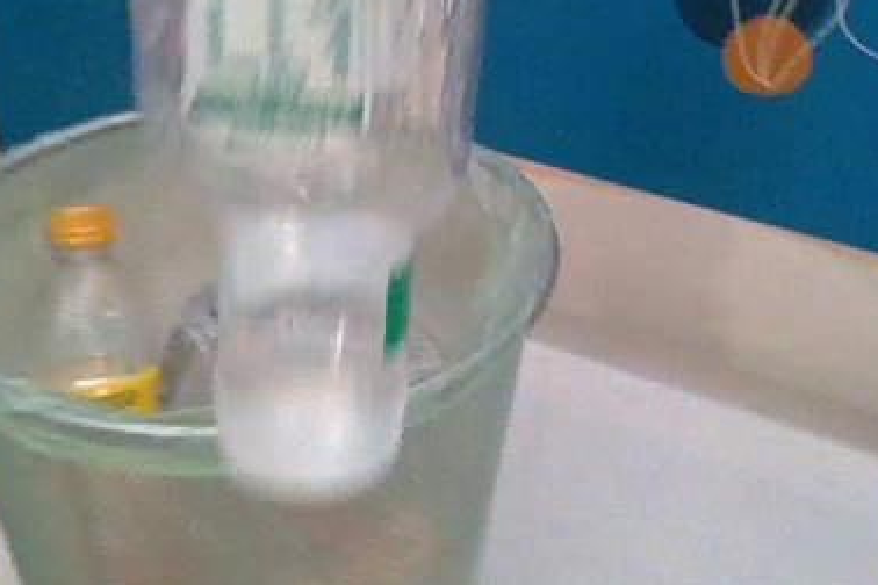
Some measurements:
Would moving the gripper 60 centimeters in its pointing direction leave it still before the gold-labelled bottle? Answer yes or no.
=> no
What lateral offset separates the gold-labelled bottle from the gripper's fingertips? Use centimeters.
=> 15.3 left
